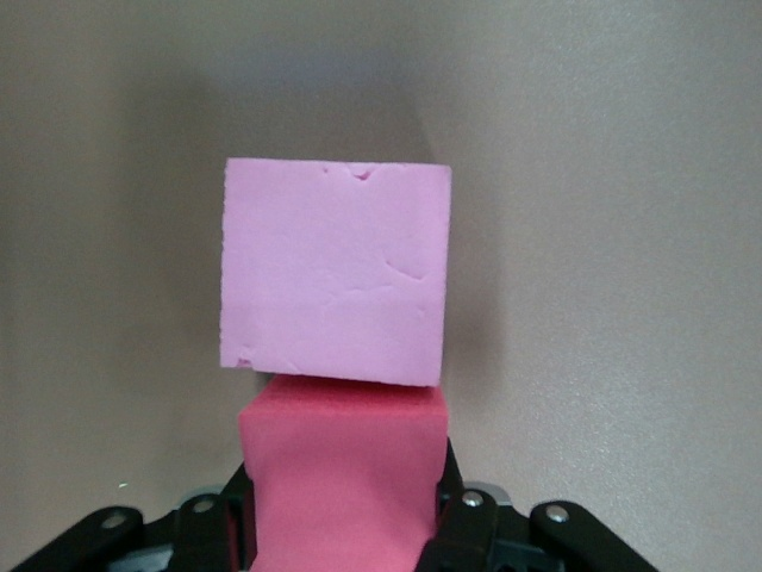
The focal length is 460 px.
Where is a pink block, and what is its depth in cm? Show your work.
Position in the image: (335, 255)
Edge pixels: (223, 266), (444, 276)
Apparent size = √((444 − 223)² + (276 − 266)²) = 221 px
Real size ≈ 6.2 cm
Distance from the camera = focal length × real size / apparent size = 460 × 6.2 / 221 = 12.9 cm
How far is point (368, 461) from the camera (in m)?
0.123
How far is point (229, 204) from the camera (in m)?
0.129
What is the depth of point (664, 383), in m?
0.171
